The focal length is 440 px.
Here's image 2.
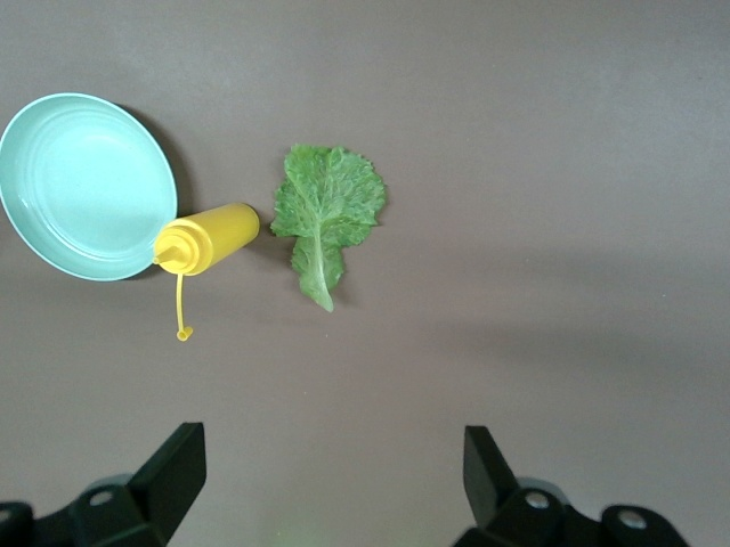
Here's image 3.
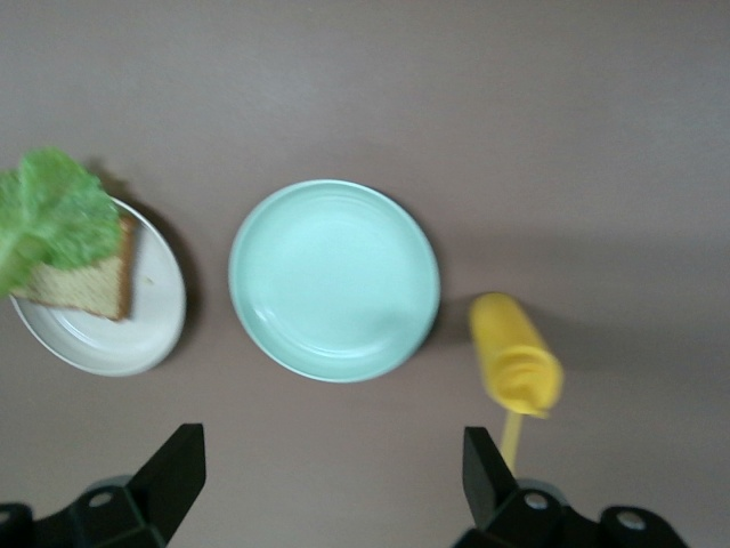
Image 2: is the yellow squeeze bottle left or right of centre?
Left
